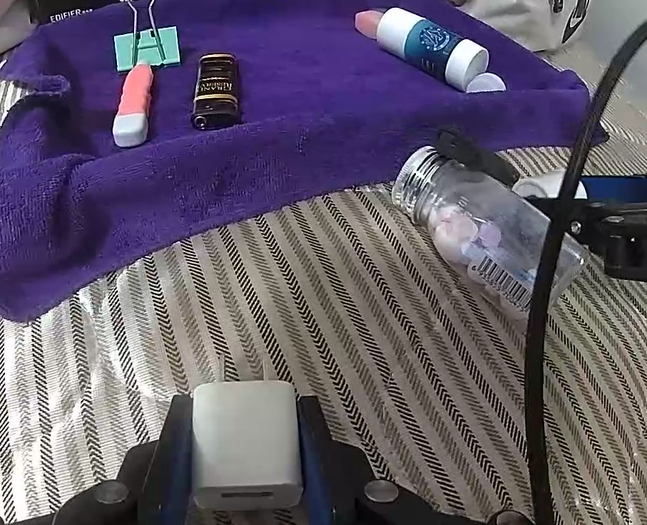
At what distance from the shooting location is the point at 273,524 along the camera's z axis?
10.3 centimetres

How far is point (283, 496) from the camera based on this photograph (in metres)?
0.096

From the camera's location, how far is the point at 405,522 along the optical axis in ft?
0.222

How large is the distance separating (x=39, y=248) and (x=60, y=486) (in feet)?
0.256

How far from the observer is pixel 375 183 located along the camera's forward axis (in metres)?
0.200

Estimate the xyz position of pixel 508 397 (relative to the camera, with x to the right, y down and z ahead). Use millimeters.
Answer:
(67, 45, 139)

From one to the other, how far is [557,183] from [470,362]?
0.322 feet

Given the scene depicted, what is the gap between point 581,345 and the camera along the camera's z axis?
0.159 meters

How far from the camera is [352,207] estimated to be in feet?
0.621

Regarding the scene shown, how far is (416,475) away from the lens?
0.388 ft

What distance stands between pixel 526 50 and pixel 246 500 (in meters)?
0.343

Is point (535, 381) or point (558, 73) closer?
point (535, 381)

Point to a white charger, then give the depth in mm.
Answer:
(247, 455), 95 mm

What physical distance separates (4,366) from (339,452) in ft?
0.384

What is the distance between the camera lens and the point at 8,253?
0.116m

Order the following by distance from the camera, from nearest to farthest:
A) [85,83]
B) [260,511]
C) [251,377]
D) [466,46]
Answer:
[260,511] < [251,377] < [85,83] < [466,46]

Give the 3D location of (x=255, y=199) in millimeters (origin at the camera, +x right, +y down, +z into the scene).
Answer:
(-27, -25, 173)

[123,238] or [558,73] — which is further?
[558,73]
